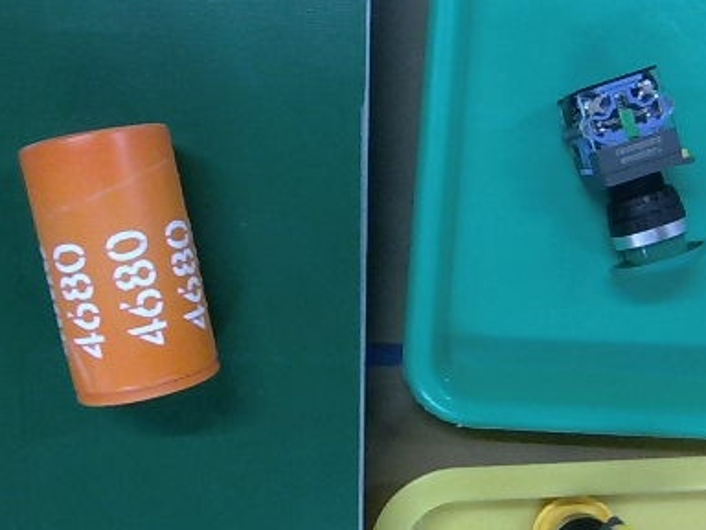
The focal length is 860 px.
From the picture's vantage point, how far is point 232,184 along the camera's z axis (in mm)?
286

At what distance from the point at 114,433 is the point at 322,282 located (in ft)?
0.292

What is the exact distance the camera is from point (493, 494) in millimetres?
346

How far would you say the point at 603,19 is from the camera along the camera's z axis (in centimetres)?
35.6

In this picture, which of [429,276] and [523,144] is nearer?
[429,276]

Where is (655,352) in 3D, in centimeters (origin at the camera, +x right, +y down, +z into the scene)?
(13.0, 3.8, 37.2)

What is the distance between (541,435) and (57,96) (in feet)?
0.788

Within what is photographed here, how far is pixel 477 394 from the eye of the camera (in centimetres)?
34.9

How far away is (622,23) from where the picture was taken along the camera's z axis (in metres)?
0.357

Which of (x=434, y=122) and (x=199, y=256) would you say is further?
(x=434, y=122)

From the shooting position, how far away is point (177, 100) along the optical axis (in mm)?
282

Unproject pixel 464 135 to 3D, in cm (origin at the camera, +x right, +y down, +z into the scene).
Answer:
(4.6, -5.4, 35.7)

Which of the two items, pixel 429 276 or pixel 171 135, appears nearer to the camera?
pixel 171 135

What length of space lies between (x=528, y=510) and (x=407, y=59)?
0.661ft

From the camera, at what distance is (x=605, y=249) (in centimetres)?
36.6

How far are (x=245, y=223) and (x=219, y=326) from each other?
36 mm

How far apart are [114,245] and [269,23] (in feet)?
0.298

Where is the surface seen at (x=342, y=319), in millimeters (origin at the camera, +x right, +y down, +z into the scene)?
(-4, 19, 293)

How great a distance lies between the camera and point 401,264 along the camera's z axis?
0.361 metres

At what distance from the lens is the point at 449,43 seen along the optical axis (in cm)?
33.2

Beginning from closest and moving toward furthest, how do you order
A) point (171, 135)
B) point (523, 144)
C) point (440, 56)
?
point (171, 135), point (440, 56), point (523, 144)

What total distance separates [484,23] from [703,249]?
13.3cm

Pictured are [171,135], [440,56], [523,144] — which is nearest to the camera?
[171,135]
